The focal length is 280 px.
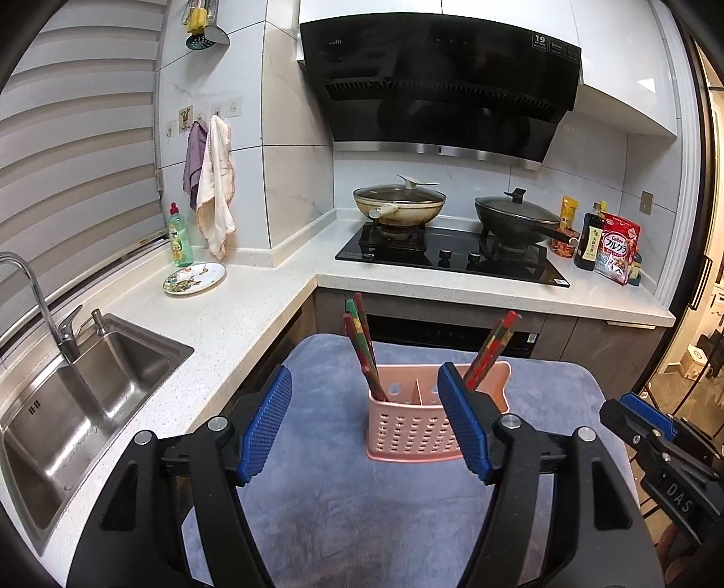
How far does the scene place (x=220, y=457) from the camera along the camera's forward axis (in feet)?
0.204

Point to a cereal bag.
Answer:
(620, 253)

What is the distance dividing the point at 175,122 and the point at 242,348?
78.2cm

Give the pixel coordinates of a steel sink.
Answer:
[68,407]

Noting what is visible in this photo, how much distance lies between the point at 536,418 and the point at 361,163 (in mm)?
1142

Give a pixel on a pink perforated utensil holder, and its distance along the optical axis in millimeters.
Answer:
(414,421), 295 millimeters

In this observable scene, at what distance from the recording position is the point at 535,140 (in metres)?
0.805

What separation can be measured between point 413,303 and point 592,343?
2.066ft

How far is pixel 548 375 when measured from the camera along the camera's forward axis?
1.577 feet

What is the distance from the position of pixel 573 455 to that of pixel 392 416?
25.7 centimetres

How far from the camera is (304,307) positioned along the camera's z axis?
741 mm

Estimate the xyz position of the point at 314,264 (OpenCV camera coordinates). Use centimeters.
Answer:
(-14.3, -8.4, 81.2)

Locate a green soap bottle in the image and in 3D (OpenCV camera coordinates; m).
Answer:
(180,235), at (-0.610, -0.192, 0.771)

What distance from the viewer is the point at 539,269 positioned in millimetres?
795

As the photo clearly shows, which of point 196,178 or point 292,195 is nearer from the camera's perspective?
point 196,178

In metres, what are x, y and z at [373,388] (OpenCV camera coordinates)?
(0.012, 0.103, 0.291)

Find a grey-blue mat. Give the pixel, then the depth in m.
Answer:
[344,507], 0.284 m

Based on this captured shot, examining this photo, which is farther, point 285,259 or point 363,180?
point 363,180

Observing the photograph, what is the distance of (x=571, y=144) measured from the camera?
2.785 ft

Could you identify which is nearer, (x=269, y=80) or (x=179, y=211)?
(x=269, y=80)

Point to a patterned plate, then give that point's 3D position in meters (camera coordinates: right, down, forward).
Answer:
(195, 278), at (-0.492, -0.043, 0.711)

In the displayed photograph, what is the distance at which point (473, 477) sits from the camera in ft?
1.035

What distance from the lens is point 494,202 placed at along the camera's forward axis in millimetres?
815
